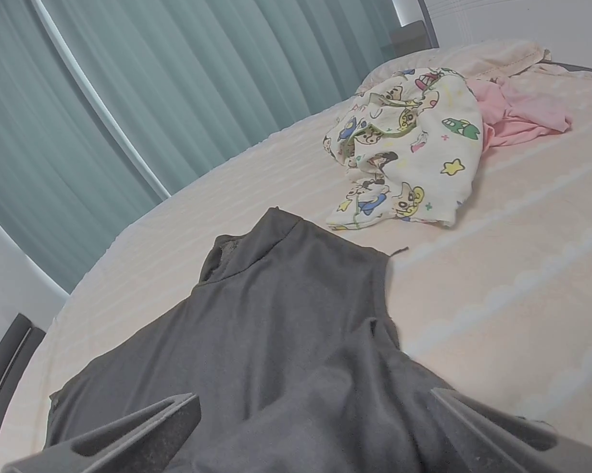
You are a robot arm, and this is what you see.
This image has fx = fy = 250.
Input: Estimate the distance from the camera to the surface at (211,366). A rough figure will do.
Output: 214 mm
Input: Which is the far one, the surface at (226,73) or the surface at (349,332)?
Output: the surface at (226,73)
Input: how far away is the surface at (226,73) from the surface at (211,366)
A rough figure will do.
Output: 1547 mm
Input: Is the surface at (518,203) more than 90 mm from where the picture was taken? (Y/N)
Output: Y
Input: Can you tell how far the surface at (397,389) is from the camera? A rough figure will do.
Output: 121 mm
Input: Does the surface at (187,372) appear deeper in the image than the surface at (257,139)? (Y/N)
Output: N
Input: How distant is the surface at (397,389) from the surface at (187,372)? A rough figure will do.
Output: 205 mm
